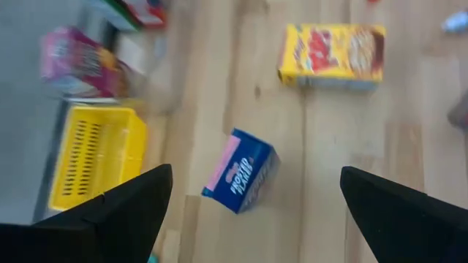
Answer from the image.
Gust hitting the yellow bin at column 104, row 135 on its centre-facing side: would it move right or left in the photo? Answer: left
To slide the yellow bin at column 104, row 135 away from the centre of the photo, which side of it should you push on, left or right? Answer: right
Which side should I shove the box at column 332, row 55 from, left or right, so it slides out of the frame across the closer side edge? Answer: left
